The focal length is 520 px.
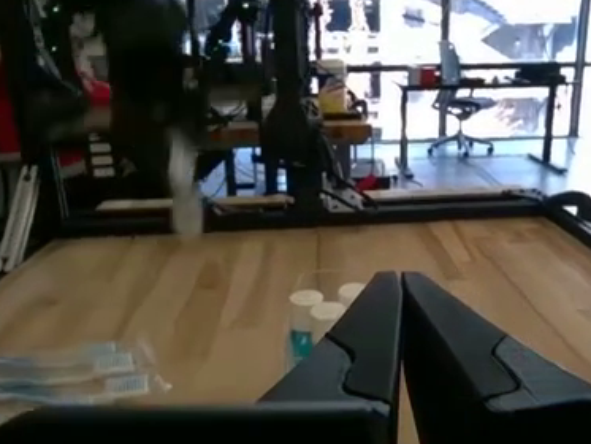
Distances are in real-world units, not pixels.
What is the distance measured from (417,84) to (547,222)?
369.6cm

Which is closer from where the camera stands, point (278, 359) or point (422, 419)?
point (422, 419)

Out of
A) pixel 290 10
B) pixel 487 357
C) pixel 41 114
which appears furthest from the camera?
pixel 41 114

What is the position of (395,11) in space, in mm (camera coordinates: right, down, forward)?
(837, -1761, 4223)

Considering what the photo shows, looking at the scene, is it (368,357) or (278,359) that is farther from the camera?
(278,359)

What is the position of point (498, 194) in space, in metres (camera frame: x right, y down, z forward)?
(0.324, -0.044, 0.794)

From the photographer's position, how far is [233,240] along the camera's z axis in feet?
2.38

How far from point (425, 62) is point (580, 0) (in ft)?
4.60

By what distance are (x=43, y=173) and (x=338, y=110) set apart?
124.7cm

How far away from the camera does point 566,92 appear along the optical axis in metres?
4.25

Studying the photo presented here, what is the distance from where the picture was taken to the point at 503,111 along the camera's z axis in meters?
4.25

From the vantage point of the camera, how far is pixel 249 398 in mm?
403

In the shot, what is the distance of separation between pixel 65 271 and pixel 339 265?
0.33 m

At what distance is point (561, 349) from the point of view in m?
0.42

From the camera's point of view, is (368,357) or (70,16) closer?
(368,357)

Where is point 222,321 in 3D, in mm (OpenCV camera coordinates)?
(-69, 96, 519)

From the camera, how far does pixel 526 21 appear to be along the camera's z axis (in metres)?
4.15

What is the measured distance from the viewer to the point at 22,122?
712mm

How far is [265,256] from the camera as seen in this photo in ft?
2.18

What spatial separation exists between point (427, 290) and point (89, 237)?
2.445 feet

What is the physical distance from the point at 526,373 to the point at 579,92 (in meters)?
4.98

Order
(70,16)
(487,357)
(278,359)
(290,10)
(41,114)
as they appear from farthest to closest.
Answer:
(41,114)
(290,10)
(278,359)
(70,16)
(487,357)

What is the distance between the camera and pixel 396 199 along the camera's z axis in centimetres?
79.2
